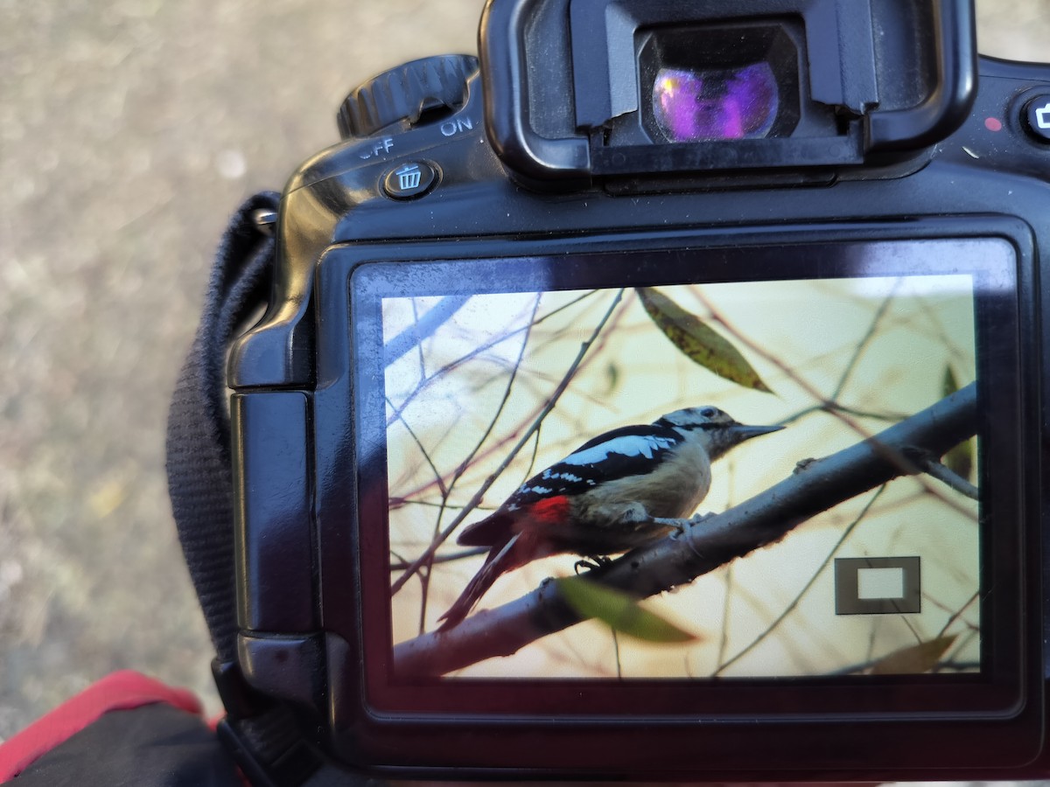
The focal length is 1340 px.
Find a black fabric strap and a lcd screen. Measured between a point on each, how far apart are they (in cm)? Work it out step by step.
Black fabric strap: pixel (214, 425), depth ≈ 16.3 cm
Lcd screen: pixel (651, 371), depth ≈ 14.3 cm
Difference in the image plane ≈ 5.2 cm
Depth difference = 16.3 - 14.3 = 2.0 cm
Straight-line distance = √(difference in the image plane² + depth difference²) = √(5.2² + 2.0²) = 5.6 cm
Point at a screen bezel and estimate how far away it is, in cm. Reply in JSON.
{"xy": [702, 693], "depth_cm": 14.4}
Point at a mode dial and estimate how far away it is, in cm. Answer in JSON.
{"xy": [406, 94], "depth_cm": 15.2}
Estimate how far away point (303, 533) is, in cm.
14.5
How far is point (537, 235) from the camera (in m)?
0.145
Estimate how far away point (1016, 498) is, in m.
0.141
